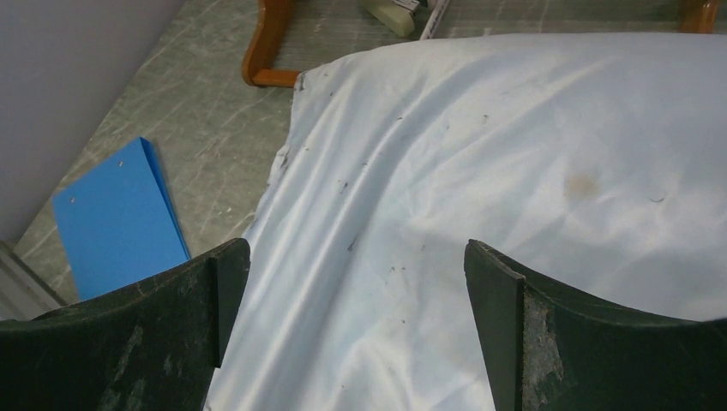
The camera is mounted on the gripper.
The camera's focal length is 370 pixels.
Of the spot at (483, 257) and the spot at (604, 19), is the latter farther from the camera?
[A] Yes [B] No
Answer: A
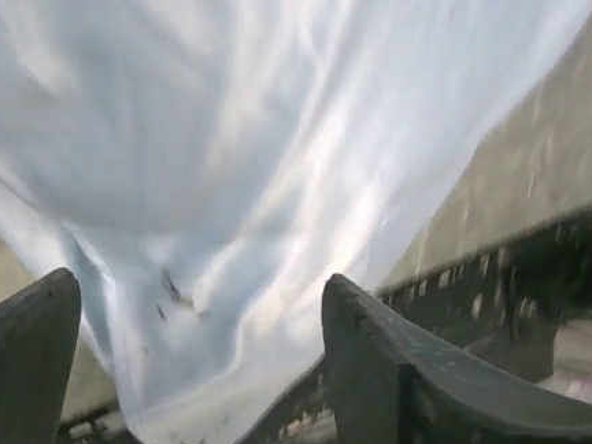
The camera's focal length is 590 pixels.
Of the spot at (129, 343) and the spot at (66, 414), is the latter farther from the camera?
[A] No [B] Yes
Answer: B
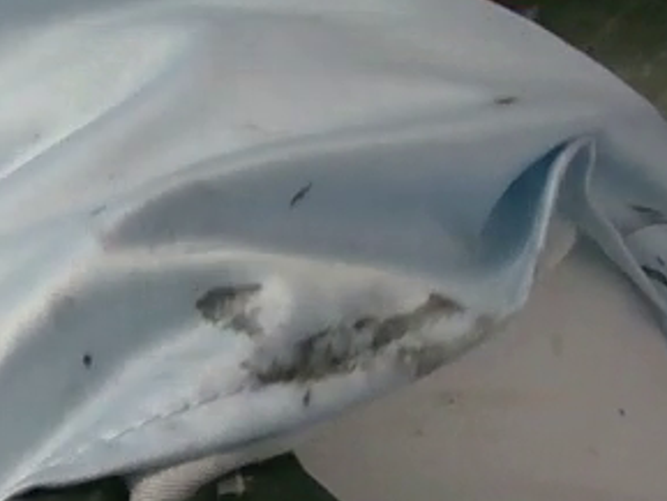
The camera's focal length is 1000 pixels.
Of the spot at (38, 123) and the spot at (259, 462), is the latter farther from the camera?
[A] Yes [B] No
Answer: B
